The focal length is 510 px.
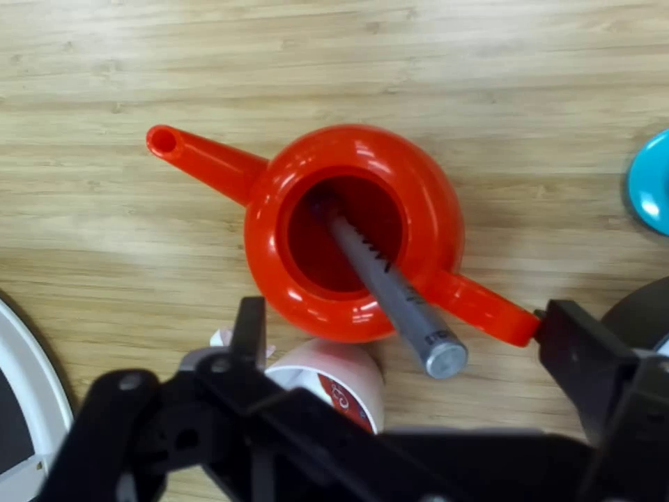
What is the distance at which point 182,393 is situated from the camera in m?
0.111

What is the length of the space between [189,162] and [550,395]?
0.737ft

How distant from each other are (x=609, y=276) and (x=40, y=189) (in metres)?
0.352

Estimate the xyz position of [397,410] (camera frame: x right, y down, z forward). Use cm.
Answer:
(3.7, 9.3, 30.0)

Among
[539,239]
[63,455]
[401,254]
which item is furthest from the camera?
[539,239]

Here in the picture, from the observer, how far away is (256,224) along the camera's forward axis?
0.729ft

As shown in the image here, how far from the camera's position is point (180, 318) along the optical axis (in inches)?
12.70

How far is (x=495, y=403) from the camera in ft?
0.950

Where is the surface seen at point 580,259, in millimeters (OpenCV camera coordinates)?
(131, 4, 278)

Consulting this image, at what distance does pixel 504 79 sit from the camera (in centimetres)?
28.1

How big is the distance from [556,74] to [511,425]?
0.192 metres

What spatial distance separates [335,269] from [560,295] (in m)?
0.131

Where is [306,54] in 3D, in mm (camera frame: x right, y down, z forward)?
(-16, -115, 300)

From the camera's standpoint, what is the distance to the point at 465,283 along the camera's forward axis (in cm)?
20.6

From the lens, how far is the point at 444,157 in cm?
28.8

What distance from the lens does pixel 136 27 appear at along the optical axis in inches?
12.56

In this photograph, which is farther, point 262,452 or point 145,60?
point 145,60

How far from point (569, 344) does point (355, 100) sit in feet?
0.637

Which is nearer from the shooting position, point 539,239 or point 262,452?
point 262,452

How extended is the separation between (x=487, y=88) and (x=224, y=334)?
0.192m

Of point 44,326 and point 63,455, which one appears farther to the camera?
point 44,326

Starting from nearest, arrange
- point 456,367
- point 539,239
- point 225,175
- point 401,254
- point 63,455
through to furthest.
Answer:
1. point 63,455
2. point 456,367
3. point 401,254
4. point 225,175
5. point 539,239

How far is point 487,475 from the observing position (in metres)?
0.087
